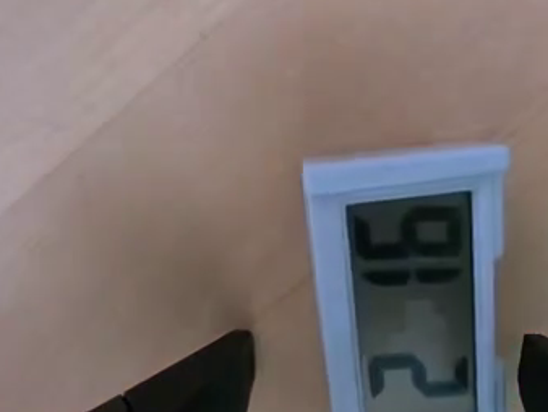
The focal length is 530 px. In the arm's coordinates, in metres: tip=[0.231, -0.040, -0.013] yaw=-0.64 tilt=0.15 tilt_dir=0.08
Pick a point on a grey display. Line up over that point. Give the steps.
Grey display: pixel (414, 317)
Going straight down, the gripper lands at: (382, 354)
Gap right in the image ≈ 0.004 m
Gap up in the image ≈ 0.011 m
Image right, in the arm's axes = (cos(yaw), sin(yaw)) = (cos(-0.64), sin(-0.64)) = (0.802, -0.597)
Image up, in the arm's axes = (-sin(yaw), cos(yaw)) = (0.597, 0.802)
Move = gap right × image right + gap up × image up = 0.004 × (0.802, -0.597) + 0.011 × (0.597, 0.802) = (0.010, 0.006) m
Target = tip + move = (0.231, -0.040) + (0.010, 0.006) = (0.241, -0.034) m
Distance to move = √(0.010² + 0.006²) = 0.012 m
Lined up before the move (within 0.02 m)? 0.012 < 0.02, so yes
